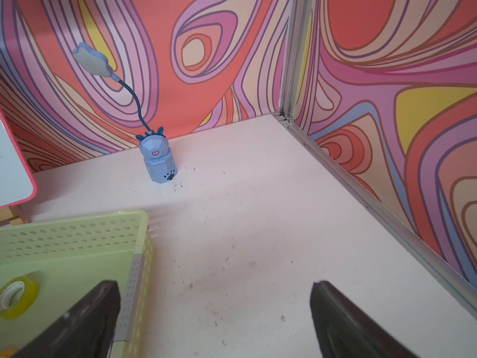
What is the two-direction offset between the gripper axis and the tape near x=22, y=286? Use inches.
12.1 in to the left, 7.5 in down.

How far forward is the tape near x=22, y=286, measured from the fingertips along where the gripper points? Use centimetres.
14.3 cm.

